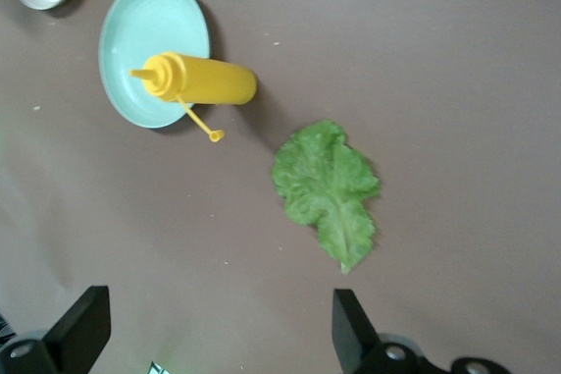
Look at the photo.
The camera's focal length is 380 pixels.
[request] If the photo were cut vertically halfway between the yellow squeeze bottle at pixel (174, 78) and the green lettuce leaf, would the yellow squeeze bottle at pixel (174, 78) be on the right or left piece?
[reply] Left.
[request] Using top-left origin pixel coordinates, which of the green lettuce leaf or the yellow squeeze bottle at pixel (174, 78) has the maximum vertical coordinate?
[reply] The green lettuce leaf.
[request] Splitting the image with a vertical line between the green lettuce leaf and the yellow squeeze bottle at pixel (174, 78), is the green lettuce leaf in the left or right part?
[reply] Right.
[request] Is the mint-green plate at pixel (154, 19) most distant from the right or left edge of the photo?
[reply] Right.
[request] A graduated filter darkens the photo progressively toward its bottom edge. Which of the yellow squeeze bottle at pixel (174, 78) or the green lettuce leaf gets darkened more?
[reply] The green lettuce leaf.
[request] Someone directly behind the camera, looking where it looks, wants to face the mint-green plate at pixel (154, 19). Should they turn right or left?
[reply] Left.
